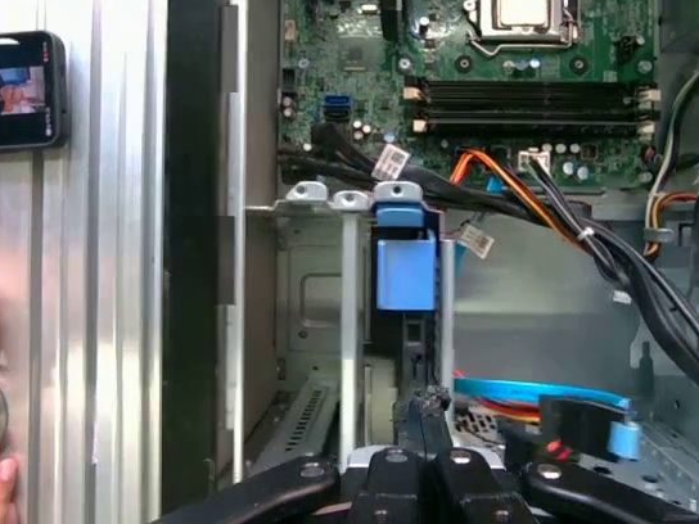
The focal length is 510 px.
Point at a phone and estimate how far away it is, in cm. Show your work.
Location: (18, 87)
Edges: (23, 31), (23, 149)
Size in pixels = 149 - 31 = 118 px
Real size ≈ 8.1 cm
Distance = focal length × real size / size in pixels = 510 × 8.1 / 118 = 35.0 cm
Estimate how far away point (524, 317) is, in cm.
34.8
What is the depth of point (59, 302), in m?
0.352
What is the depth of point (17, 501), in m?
0.352
